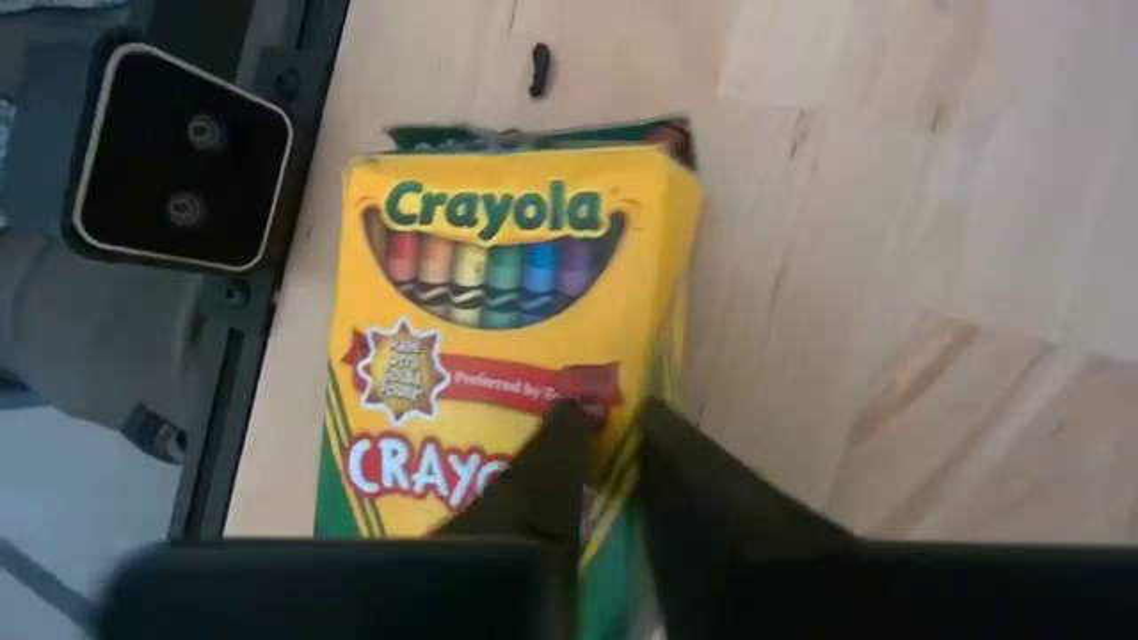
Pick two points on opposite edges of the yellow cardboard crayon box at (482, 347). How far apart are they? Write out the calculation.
True size ≈ 6.3 cm
Edges: (331, 325), (669, 376)
Size in the image = √((669 − 331)² + (376 − 325)²) = 342 px
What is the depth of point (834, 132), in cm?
10.7
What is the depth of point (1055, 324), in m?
0.097
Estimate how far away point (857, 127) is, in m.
0.106
